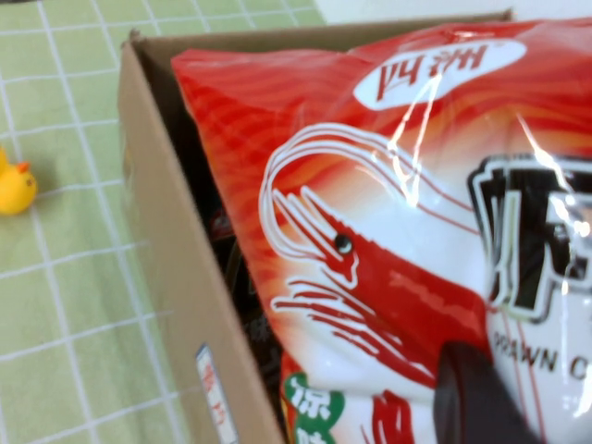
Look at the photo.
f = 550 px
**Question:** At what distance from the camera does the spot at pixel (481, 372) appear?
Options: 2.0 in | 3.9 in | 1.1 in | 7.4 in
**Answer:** 3.9 in

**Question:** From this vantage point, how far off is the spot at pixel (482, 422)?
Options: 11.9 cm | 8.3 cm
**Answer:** 8.3 cm

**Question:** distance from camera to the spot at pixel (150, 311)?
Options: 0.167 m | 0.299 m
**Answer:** 0.299 m

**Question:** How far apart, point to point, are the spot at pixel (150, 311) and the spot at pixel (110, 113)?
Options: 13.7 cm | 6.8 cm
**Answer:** 13.7 cm

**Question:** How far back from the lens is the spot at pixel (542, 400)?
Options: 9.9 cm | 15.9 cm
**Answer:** 9.9 cm

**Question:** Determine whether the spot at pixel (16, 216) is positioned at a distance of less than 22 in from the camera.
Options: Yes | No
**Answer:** Yes

